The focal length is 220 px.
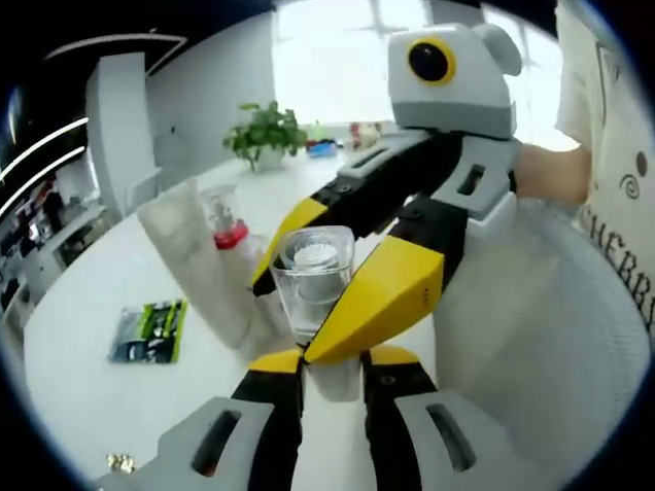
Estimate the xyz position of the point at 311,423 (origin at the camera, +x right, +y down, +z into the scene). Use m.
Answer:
(-0.015, 0.161, 0.149)

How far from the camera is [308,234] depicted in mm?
83

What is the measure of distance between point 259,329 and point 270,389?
166 millimetres

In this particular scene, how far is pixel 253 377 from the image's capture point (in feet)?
0.238

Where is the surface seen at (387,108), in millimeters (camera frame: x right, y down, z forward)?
(622, -1427, 1899)

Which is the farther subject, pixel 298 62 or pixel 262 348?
pixel 298 62

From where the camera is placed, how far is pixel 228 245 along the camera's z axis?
0.584 ft

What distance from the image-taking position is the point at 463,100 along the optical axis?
76 mm

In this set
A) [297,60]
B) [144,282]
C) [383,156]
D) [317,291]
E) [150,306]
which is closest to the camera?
[317,291]

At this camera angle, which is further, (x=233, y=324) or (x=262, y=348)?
(x=262, y=348)

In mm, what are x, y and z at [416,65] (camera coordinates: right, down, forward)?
(47, -97, 80)

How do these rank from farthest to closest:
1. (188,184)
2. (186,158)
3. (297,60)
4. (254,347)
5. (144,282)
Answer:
(186,158) > (297,60) > (144,282) > (254,347) > (188,184)

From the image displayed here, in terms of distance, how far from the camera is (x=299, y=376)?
80 mm

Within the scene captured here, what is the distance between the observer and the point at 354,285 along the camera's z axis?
0.065m

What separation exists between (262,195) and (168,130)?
3.134m

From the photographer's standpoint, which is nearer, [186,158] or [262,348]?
[262,348]

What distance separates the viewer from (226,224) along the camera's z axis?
0.589 feet

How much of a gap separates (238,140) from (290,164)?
30.7 centimetres

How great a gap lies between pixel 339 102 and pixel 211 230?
2330 millimetres

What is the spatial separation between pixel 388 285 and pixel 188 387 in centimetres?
25.3

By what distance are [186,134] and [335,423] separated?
341.3 cm

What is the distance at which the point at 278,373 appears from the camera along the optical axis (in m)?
0.079

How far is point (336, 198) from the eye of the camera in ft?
0.325
